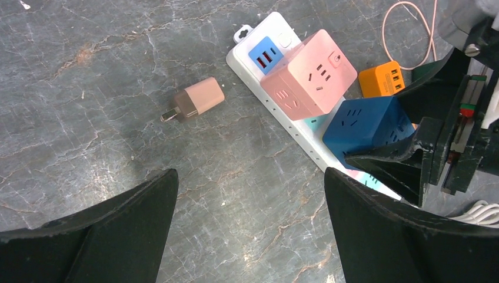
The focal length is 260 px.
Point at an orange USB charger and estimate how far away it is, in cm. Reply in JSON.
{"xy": [380, 79], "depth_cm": 34.1}
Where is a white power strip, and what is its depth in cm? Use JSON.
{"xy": [305, 130], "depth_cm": 29.4}
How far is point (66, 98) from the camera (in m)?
0.23
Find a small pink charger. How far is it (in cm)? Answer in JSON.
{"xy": [309, 81], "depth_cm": 22.6}
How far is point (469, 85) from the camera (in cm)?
15.6
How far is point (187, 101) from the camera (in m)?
0.23
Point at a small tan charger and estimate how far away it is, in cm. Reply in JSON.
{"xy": [200, 97], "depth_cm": 23.5}
